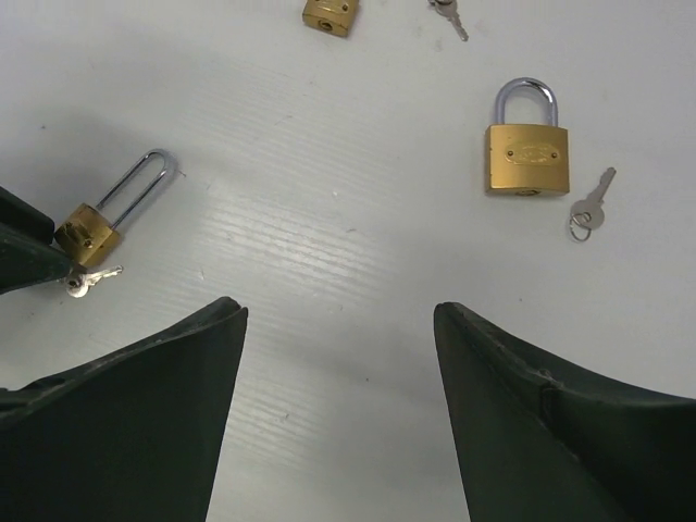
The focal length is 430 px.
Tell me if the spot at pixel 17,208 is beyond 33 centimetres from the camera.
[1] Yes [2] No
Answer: [2]
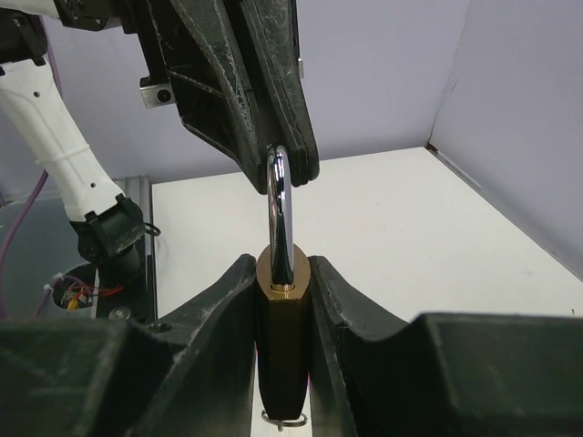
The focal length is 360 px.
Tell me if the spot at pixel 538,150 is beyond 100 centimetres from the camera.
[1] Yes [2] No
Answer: [2]
